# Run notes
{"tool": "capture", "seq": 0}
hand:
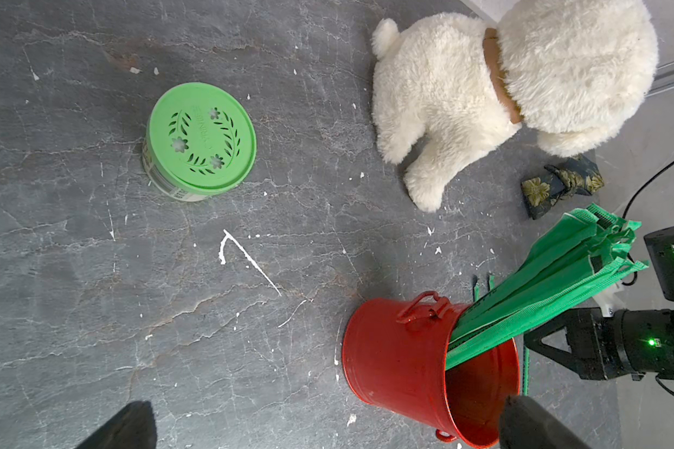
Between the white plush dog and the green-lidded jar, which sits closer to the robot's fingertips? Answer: the green-lidded jar
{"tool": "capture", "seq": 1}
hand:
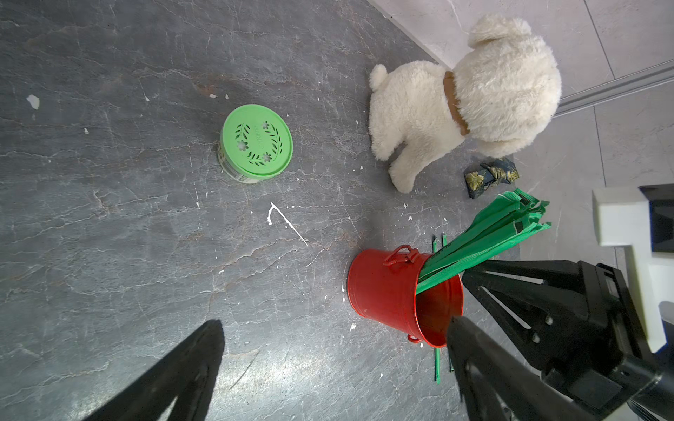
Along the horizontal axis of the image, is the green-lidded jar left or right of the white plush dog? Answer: left
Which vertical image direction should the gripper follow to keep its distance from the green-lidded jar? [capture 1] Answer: down
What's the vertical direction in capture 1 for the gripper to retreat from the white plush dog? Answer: down
